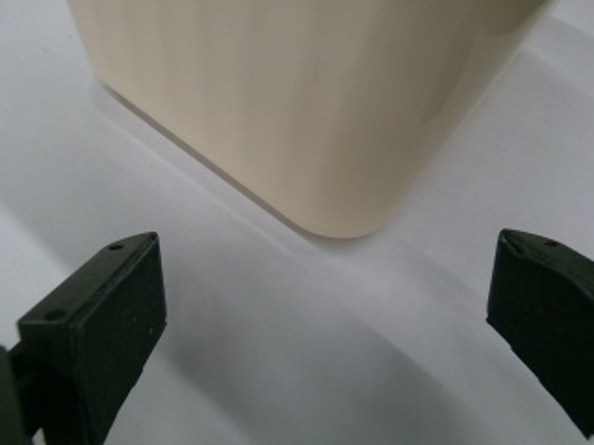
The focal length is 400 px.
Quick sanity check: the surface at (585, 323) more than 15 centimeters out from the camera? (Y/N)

N.

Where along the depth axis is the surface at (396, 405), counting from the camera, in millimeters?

115 millimeters.

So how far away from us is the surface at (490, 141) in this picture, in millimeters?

189 millimeters.

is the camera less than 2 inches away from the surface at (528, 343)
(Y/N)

N.

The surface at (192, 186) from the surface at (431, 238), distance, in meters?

0.089 meters.

